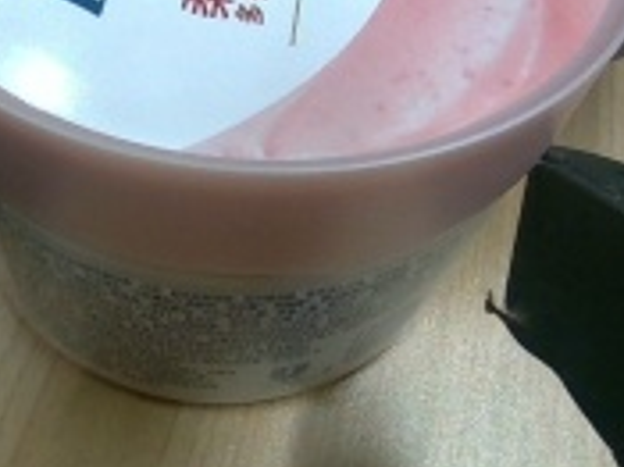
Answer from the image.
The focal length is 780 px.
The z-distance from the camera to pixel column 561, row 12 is 7.7 centimeters.
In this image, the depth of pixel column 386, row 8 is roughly 7.3 centimeters.
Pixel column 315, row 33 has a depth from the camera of 7.1 centimeters.
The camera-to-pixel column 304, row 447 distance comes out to 12.9 centimeters.
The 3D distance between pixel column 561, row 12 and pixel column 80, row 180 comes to 4.8 centimeters.
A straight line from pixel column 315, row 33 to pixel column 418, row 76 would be 1.0 centimeters long.
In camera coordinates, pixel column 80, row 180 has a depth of 6.6 centimeters.
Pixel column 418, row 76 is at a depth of 7.0 centimeters.
